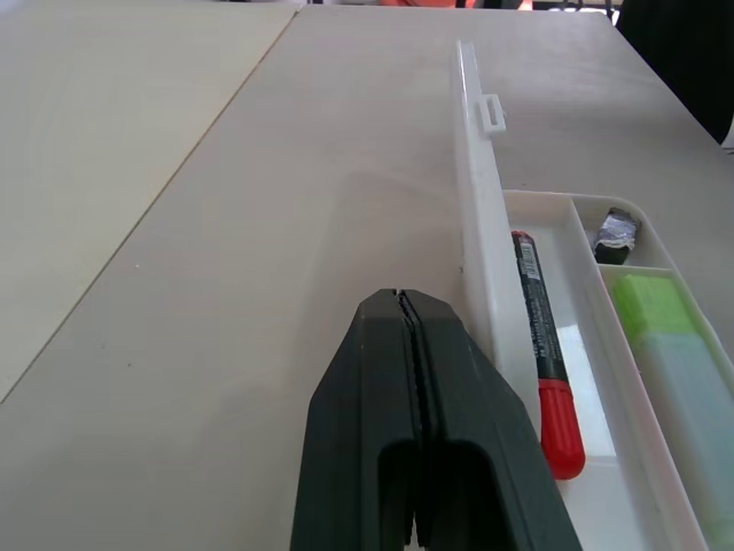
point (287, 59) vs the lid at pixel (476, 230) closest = the lid at pixel (476, 230)
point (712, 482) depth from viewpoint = 139 millimetres
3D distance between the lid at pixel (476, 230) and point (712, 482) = 113 millimetres
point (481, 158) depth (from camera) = 132 millimetres
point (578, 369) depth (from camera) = 182 millimetres
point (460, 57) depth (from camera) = 174 millimetres
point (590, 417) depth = 167 millimetres
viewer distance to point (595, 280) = 205 millimetres
